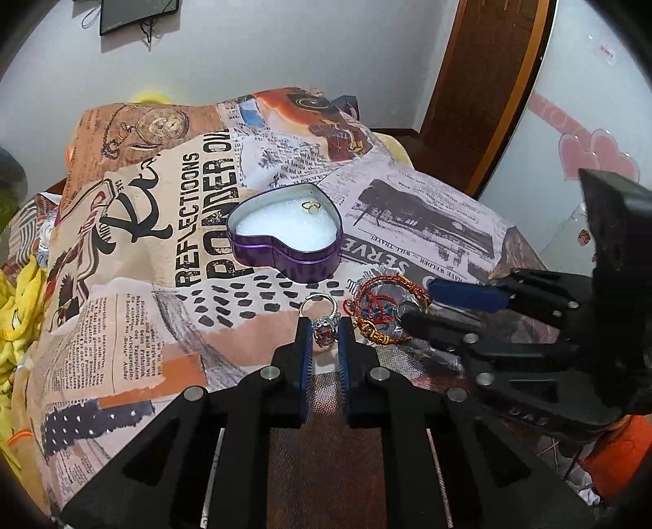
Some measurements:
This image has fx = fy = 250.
i want the bed cover located at <153, 311> where the purple heart-shaped box located at <252, 250> is. how far left/right, up/down and forward/back in camera terms? (in inches) Use signs: + is left and up and forward. Answer in JSON. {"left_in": -2.4, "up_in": 1.7, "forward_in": 2.2}
Would you say the purple heart-shaped box located at <252, 250> is narrower than 7.8 in? Answer in JSON. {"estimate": true}
